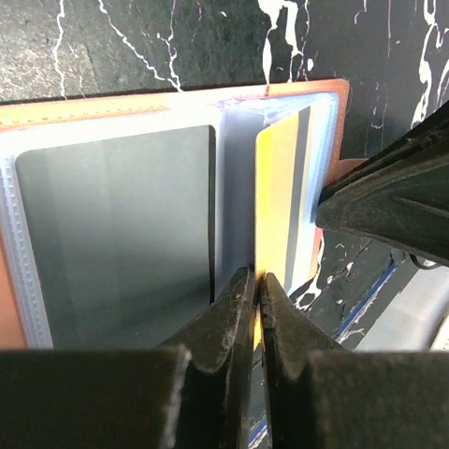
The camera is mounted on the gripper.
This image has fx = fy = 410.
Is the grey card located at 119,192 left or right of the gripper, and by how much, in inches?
left: 1.5
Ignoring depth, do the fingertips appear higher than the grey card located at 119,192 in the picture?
no
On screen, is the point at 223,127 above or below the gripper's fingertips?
above
